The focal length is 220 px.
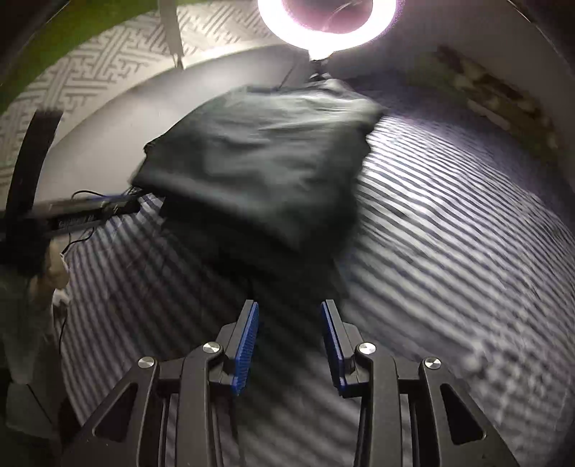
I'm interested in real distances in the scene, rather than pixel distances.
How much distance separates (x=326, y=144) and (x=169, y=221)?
21.3 cm

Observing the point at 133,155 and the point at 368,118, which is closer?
the point at 368,118

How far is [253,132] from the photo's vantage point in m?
0.219

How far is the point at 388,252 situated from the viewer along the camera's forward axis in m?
0.272

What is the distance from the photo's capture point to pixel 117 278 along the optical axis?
0.284 meters

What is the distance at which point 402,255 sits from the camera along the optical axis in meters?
0.267

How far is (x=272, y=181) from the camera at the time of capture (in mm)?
174

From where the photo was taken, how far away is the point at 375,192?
1.104 feet

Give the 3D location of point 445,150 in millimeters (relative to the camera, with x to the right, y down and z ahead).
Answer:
(397, -234, 409)

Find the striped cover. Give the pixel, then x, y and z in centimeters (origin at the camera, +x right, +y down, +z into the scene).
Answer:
(449,234), at (25.4, -1.5, 27.6)

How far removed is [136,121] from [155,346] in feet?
1.506

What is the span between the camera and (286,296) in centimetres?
24.8

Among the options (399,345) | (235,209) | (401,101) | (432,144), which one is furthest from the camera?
(401,101)

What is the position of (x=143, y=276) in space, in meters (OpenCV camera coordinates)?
(-0.220, 0.050, 0.283)

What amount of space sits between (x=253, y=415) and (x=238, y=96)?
0.420 m

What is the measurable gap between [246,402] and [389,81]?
1.305m

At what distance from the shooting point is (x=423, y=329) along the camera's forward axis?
0.683ft

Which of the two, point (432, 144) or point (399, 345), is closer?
point (399, 345)
